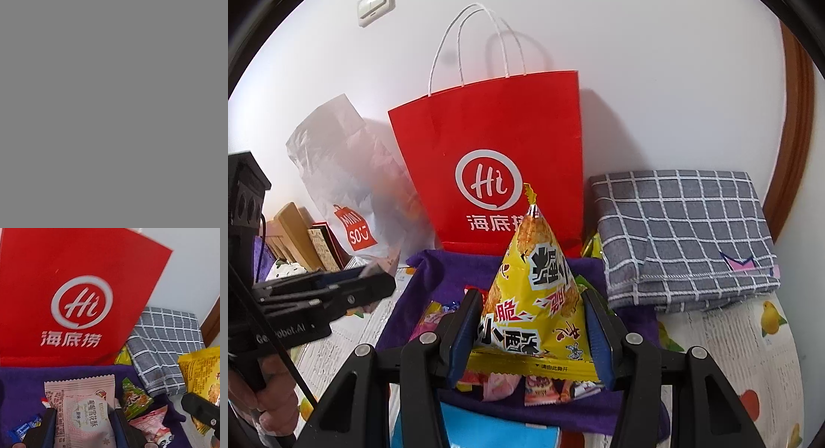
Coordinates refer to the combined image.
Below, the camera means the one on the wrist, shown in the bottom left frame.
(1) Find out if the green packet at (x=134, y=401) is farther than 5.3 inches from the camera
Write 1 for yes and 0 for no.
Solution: 1
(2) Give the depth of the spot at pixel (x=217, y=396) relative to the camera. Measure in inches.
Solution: 5 inches.
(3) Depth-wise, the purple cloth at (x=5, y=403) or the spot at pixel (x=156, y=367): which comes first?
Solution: The purple cloth at (x=5, y=403).
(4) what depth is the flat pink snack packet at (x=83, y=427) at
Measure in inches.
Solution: 4 inches.
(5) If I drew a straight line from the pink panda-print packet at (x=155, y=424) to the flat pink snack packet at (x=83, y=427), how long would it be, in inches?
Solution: 8 inches.
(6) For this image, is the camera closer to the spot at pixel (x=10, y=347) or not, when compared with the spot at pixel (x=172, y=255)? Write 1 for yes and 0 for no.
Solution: 1
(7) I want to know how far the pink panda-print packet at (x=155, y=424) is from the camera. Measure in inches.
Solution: 10 inches.
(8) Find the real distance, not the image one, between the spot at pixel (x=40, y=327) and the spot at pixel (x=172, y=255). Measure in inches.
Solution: 14 inches.
